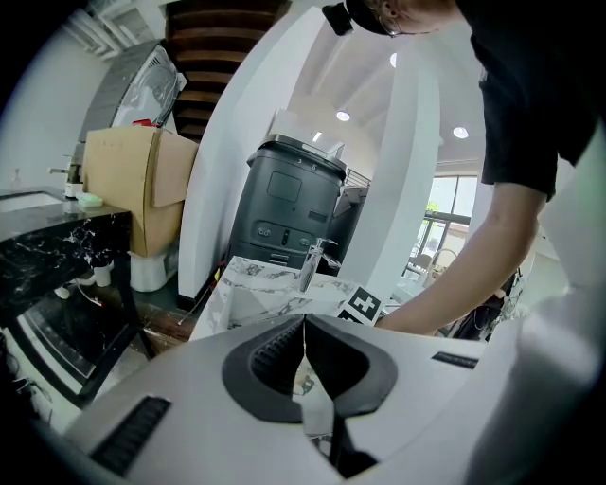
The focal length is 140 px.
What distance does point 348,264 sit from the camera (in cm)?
74.1

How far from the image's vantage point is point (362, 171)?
4810mm

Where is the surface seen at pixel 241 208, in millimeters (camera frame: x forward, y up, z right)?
(711, 186, -320)

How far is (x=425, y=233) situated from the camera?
4.740m

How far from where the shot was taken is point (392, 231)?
21.04 inches

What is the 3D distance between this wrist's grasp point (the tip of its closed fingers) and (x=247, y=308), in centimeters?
32.2

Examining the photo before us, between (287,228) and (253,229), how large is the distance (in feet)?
0.576

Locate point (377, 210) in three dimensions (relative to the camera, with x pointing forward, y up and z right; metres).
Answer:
(0.625, 0.159, 0.353)

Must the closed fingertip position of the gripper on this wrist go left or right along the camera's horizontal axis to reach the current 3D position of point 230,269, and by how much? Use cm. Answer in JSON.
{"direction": "left", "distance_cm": 19.0}

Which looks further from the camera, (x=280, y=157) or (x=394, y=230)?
(x=280, y=157)

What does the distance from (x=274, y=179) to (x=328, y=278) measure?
0.526m

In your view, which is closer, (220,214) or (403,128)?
(403,128)

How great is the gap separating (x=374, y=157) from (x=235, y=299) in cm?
611.3

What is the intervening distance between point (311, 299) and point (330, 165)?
2.170ft

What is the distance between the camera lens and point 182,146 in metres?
0.375

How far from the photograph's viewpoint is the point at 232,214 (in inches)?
44.60

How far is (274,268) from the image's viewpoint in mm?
436

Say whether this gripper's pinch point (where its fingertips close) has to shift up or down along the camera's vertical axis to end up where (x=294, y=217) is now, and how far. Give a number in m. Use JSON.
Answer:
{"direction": "up", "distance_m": 0.193}

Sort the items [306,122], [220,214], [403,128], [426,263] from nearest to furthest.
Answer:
[403,128]
[220,214]
[426,263]
[306,122]

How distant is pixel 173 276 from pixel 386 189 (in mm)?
1466

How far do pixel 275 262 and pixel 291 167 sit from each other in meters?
0.507

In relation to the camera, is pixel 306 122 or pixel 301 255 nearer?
pixel 301 255

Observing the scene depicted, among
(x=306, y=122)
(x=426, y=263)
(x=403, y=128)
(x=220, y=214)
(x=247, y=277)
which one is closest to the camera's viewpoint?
(x=247, y=277)

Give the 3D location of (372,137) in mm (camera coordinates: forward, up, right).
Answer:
(4322, 3985, 2611)

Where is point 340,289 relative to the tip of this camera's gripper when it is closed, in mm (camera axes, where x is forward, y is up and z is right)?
(405, -117, 133)

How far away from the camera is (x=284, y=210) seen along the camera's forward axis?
2.343 feet

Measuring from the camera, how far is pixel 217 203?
71.9cm
